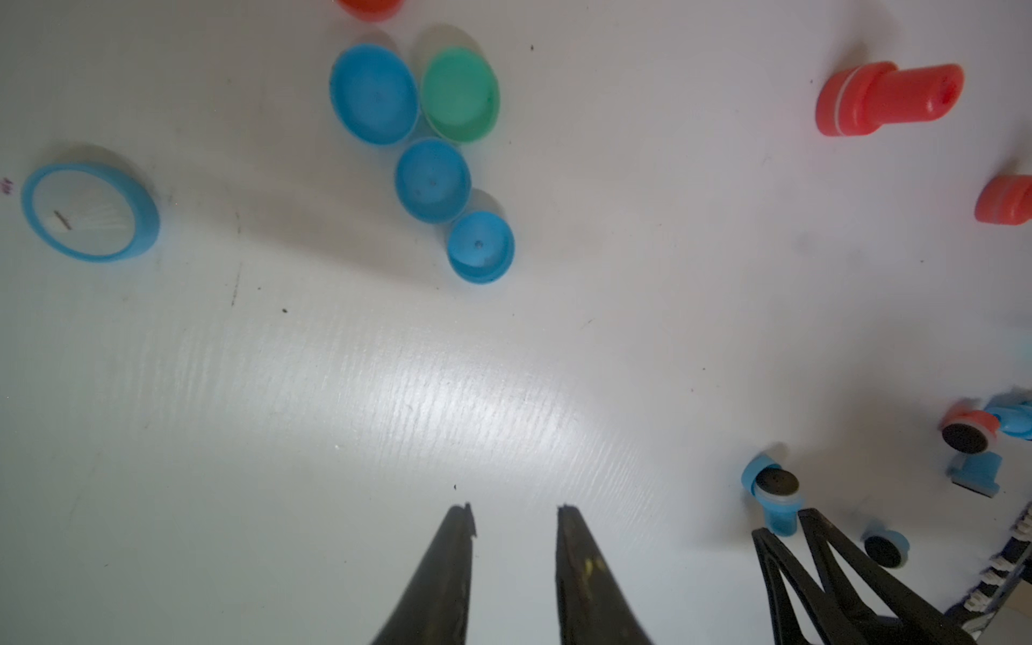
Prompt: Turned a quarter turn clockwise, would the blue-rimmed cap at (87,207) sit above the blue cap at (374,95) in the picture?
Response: Yes.

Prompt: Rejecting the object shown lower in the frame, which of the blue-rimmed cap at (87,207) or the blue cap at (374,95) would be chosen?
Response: The blue cap.

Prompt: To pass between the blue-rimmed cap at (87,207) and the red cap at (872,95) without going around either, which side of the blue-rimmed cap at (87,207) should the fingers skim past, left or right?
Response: Right.

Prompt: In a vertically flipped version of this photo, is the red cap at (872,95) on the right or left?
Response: Right.

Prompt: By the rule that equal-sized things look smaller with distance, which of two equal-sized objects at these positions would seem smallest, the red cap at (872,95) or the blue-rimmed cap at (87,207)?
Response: The red cap.

